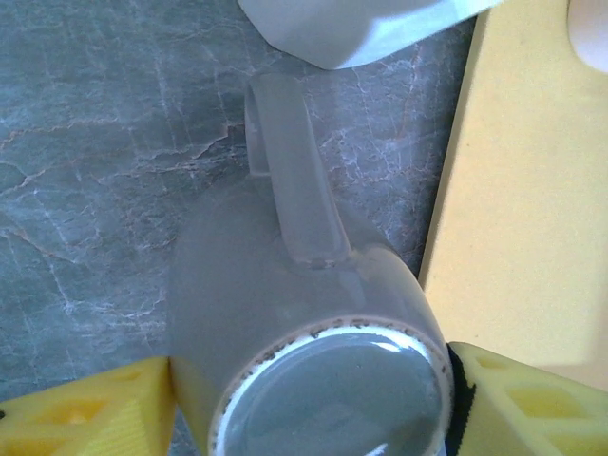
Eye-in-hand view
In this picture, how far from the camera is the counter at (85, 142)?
5.5 inches

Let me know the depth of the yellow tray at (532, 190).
7.7 inches

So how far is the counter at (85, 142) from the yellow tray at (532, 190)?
8.3 inches

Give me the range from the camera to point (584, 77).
7.3 inches

